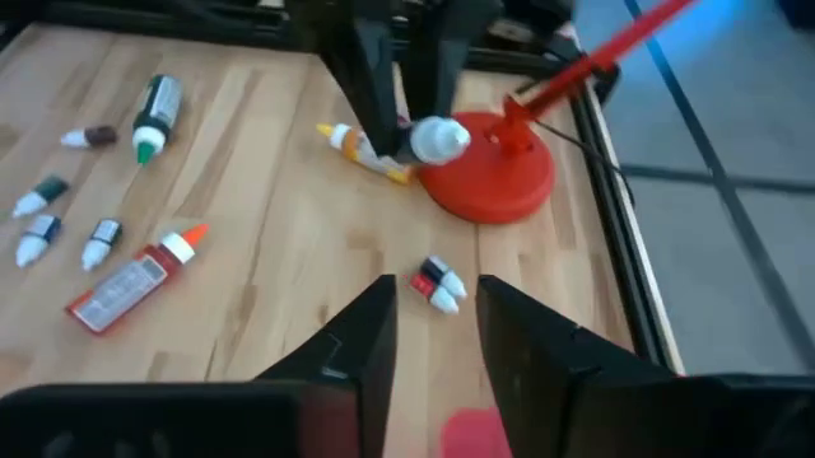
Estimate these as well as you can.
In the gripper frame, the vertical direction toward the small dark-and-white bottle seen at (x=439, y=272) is down.
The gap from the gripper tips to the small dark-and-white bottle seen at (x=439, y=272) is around 265 millimetres.
